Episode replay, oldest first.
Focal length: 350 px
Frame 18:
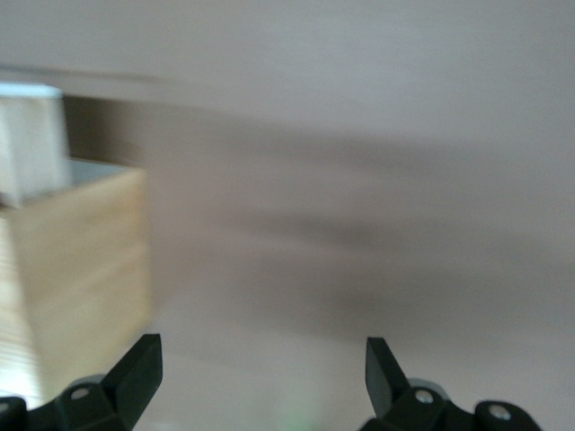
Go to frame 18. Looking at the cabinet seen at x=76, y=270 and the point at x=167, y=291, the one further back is the point at x=167, y=291.
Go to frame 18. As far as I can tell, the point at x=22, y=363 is 14.5 inches from the camera.
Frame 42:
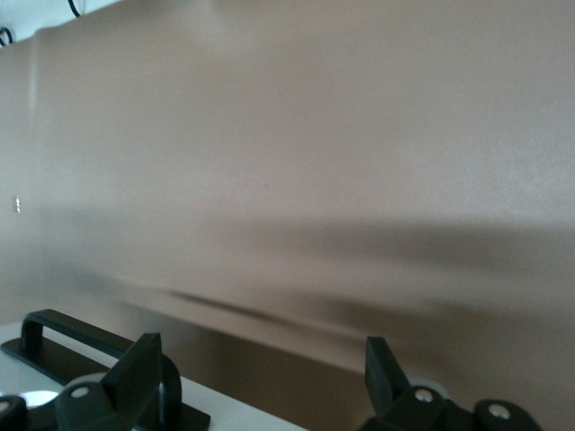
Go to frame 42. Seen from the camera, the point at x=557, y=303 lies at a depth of 8.7 inches.
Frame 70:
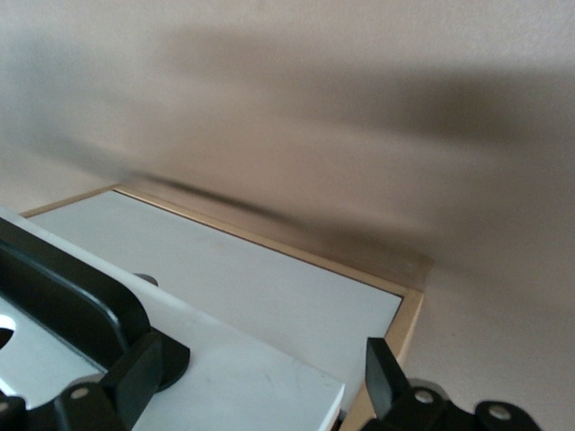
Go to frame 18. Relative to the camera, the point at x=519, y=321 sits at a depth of 18.3 inches.
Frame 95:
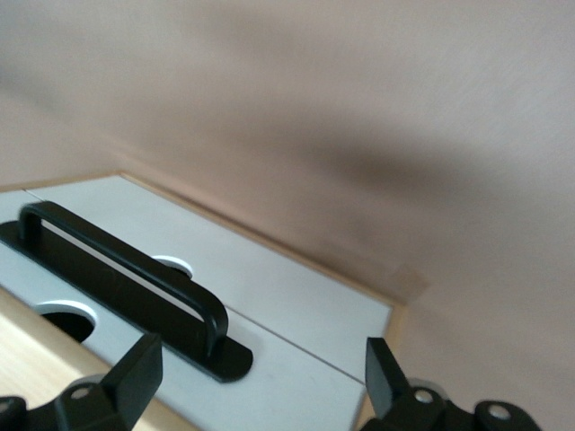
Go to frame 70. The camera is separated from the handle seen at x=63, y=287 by 6.0 inches.
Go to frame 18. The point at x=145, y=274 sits 21.3 inches from the camera.
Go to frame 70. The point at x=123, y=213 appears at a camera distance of 13.3 inches.
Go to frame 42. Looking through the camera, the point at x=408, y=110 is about 10.5 inches away.
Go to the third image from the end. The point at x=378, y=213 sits 11.0 inches from the camera.
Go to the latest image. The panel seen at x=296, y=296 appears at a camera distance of 11.1 inches.
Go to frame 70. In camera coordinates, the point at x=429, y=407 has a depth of 3.9 inches.
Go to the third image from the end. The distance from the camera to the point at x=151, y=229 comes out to 16.6 inches.
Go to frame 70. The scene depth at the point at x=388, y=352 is 5.2 inches.
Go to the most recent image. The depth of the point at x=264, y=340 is 9.2 inches.
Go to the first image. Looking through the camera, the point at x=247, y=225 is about 19.0 inches away.
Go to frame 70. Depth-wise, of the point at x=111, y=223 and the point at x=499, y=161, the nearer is the point at x=499, y=161.
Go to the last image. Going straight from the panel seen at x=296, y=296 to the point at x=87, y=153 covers 12.5 inches.
